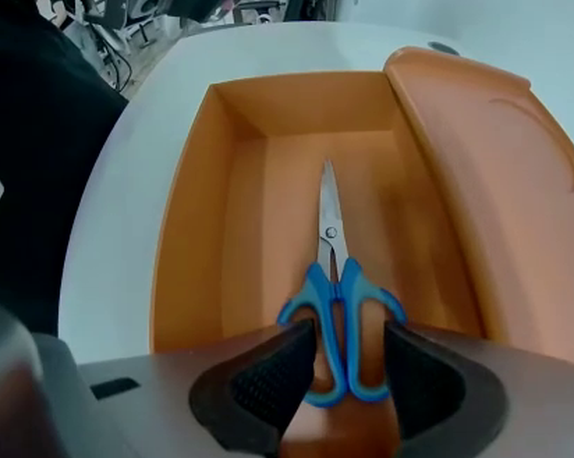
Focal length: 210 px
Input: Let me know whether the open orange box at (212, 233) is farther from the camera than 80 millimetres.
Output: Yep
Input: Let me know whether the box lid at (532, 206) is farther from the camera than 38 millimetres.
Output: Yep
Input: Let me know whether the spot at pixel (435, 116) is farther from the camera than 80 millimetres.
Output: Yep
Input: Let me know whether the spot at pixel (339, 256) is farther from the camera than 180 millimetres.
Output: Nope
